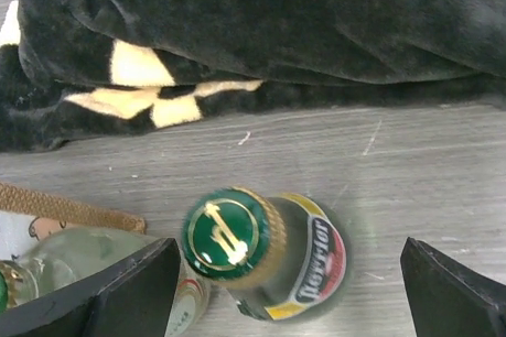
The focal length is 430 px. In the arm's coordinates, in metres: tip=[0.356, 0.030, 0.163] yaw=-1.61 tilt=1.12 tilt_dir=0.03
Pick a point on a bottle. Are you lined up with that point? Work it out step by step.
Bottle: pixel (277, 252)
Where the gripper would land if lowered straight down: (288, 249)
Gap right in the image ≈ 0.002 m
Gap up in the image ≈ -0.005 m
Image right, in the arm's axes = (cos(yaw), sin(yaw)) = (cos(-1.61), sin(-1.61)) = (-0.039, -0.999)
Image up, in the arm's axes = (-sin(yaw), cos(yaw)) = (0.999, -0.039)
Move = gap right × image right + gap up × image up = 0.002 × (-0.039, -0.999) + (-0.005) × (0.999, -0.039) = (-0.005, -0.002) m
New position = tip + move = (0.356, 0.030) + (-0.005, -0.002) = (0.351, 0.028) m
Length of the move = √((-0.005)² + (-0.002)²) = 0.005 m
Lined up (within 0.02 m)? 0.005 < 0.02, so yes
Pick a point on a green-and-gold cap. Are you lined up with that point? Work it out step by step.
Green-and-gold cap: pixel (233, 239)
Where the gripper would land if lowered straight down: (288, 249)
Gap right in the image ≈ -0.008 m
Gap up in the image ≈ -0.002 m
Image right, in the arm's axes = (cos(yaw), sin(yaw)) = (cos(-1.61), sin(-1.61)) = (-0.039, -0.999)
Image up, in the arm's axes = (-sin(yaw), cos(yaw)) = (0.999, -0.039)
Move = gap right × image right + gap up × image up = -0.008 × (-0.039, -0.999) + (-0.002) × (0.999, -0.039) = (-0.002, 0.008) m
New position = tip + move = (0.356, 0.030) + (-0.002, 0.008) = (0.354, 0.038) m
Length of the move = √((-0.002)² + 0.008²) = 0.008 m
Lined up (within 0.02 m)? 0.008 < 0.02, so yes
